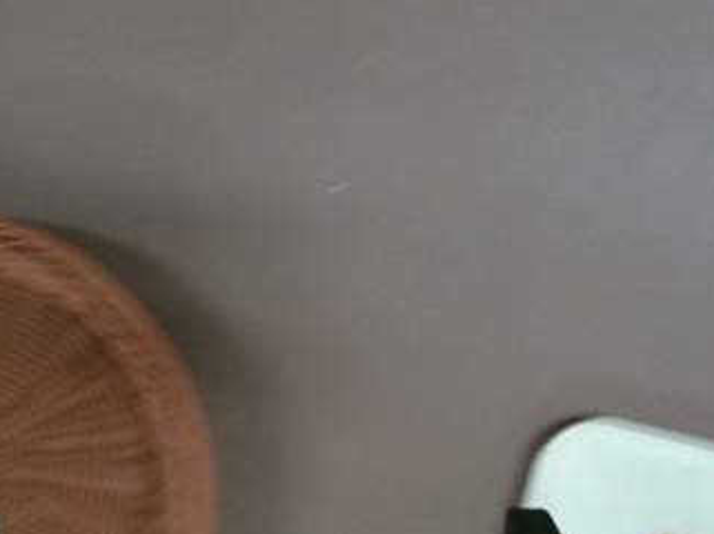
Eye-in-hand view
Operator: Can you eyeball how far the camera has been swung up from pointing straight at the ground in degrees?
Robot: 8 degrees
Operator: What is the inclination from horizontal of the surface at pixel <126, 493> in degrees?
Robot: 3 degrees
